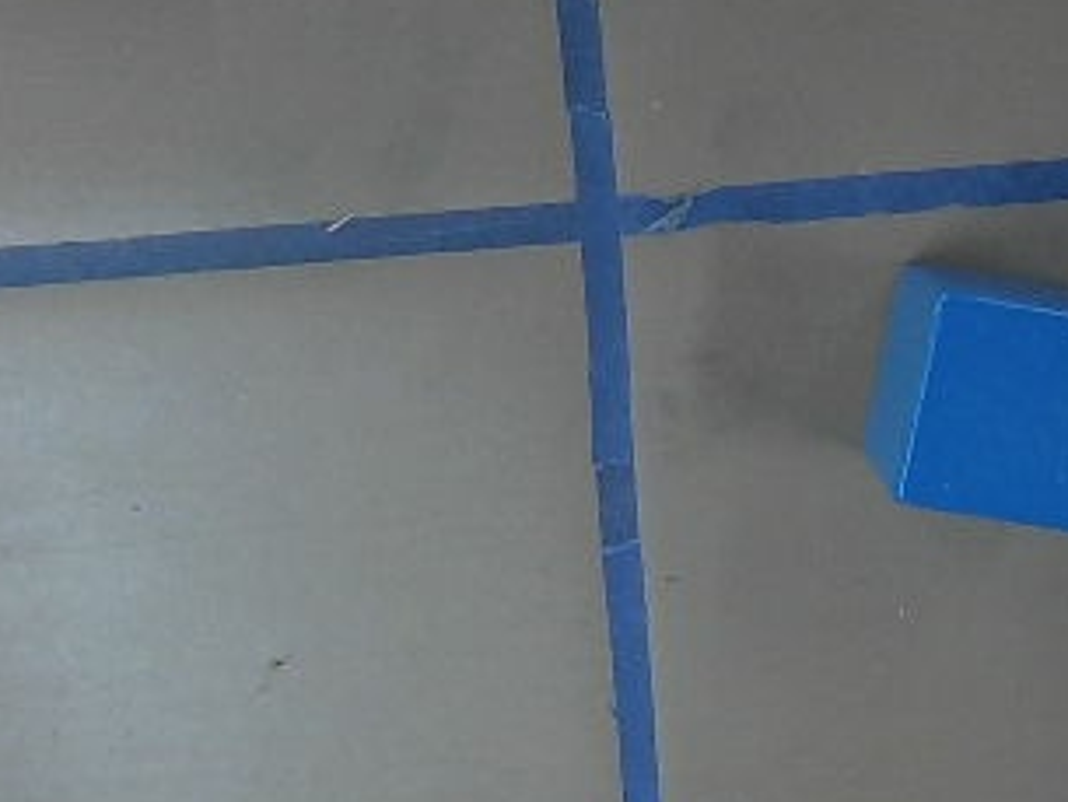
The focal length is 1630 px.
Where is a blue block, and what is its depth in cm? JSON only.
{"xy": [1010, 397], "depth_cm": 35.7}
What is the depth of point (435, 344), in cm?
40.6
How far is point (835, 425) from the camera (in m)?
0.41
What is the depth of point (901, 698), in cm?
42.9
